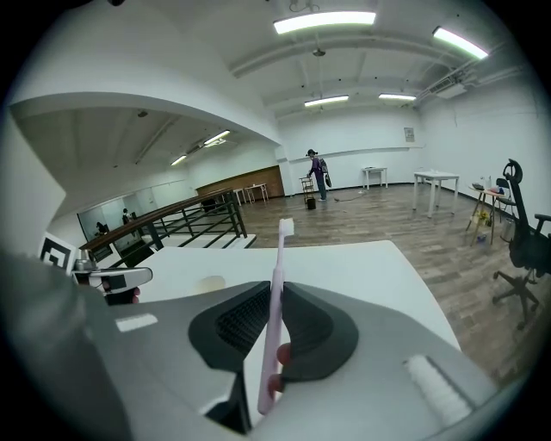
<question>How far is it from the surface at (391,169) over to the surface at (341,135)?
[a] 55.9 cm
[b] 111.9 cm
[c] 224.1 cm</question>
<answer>[c]</answer>
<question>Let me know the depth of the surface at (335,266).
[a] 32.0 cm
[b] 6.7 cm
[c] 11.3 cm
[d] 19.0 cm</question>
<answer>[a]</answer>
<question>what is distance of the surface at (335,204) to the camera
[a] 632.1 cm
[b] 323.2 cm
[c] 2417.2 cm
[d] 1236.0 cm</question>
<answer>[b]</answer>
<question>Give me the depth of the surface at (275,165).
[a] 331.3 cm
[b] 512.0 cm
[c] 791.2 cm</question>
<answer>[b]</answer>
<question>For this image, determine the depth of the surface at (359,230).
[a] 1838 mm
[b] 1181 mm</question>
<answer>[a]</answer>
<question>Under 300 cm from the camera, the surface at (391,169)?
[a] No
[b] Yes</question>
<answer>[a]</answer>
